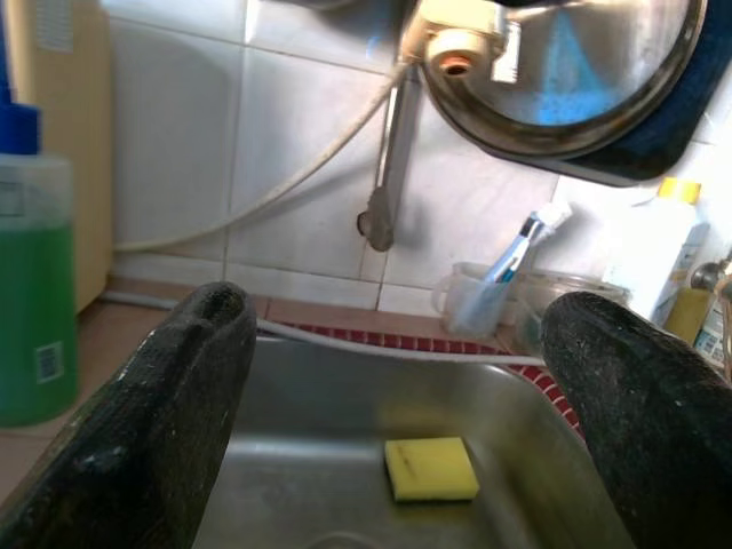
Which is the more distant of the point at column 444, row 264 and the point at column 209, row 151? The point at column 444, row 264
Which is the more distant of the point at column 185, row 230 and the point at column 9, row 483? The point at column 185, row 230
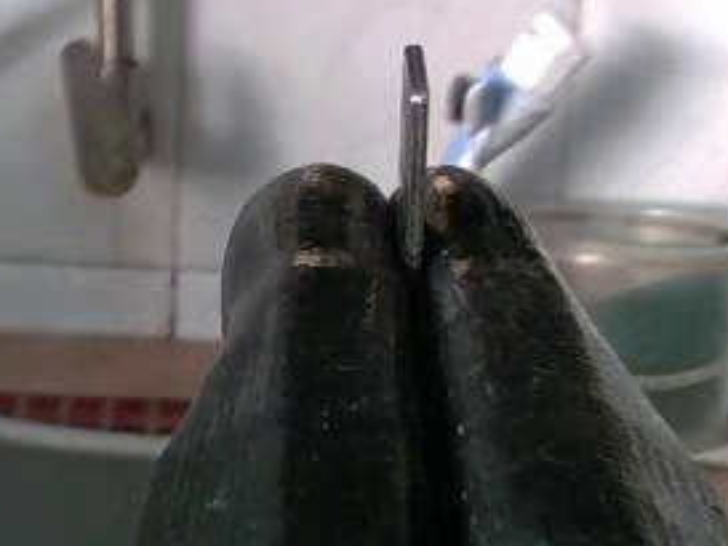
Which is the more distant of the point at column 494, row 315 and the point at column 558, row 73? The point at column 558, row 73
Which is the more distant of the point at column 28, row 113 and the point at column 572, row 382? The point at column 28, row 113
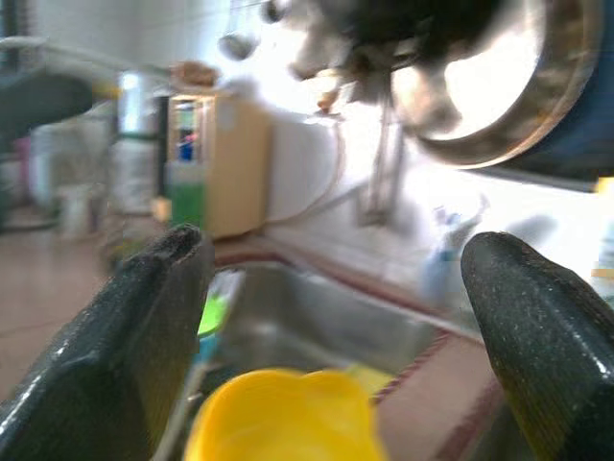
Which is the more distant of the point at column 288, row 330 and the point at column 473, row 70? The point at column 288, row 330
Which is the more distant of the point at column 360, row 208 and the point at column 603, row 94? The point at column 360, row 208
